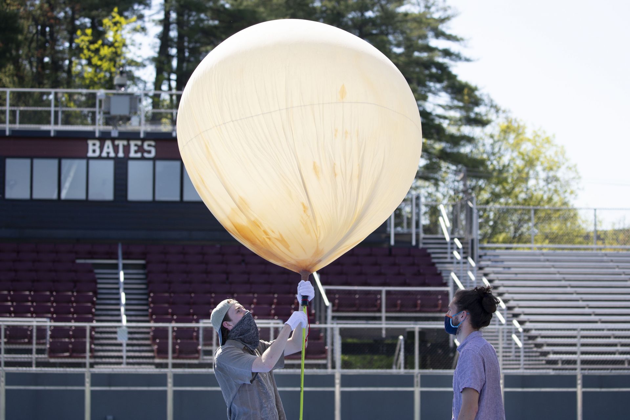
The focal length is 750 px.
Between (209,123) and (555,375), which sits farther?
(555,375)

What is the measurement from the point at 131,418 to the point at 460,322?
28.3ft

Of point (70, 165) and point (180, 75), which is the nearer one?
point (70, 165)

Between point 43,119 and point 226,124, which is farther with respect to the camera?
point 43,119

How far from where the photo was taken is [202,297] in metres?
17.2

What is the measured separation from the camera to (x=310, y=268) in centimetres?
470

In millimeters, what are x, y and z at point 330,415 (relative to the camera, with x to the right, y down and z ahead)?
(234, 3179, 11672)

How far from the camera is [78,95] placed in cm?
2408

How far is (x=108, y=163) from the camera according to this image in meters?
21.4

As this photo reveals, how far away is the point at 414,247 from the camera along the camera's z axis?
69.9 ft

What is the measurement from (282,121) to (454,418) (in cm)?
192

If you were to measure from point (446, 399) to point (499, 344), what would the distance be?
1273 millimetres

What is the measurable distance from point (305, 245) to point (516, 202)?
39.3m

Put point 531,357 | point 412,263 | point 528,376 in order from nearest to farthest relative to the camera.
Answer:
point 528,376 < point 531,357 < point 412,263

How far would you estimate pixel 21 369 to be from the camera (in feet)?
38.2

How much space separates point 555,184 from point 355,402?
34896mm

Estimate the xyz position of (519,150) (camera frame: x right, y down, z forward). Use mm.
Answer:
(11742, -3436, 43312)

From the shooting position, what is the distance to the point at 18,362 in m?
11.8

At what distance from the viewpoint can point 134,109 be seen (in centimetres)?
2036

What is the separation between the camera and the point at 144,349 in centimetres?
1210

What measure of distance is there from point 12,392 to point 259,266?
350 inches

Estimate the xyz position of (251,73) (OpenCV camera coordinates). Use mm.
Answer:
(-371, -793, 4383)

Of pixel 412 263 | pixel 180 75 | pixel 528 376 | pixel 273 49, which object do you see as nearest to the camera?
pixel 273 49
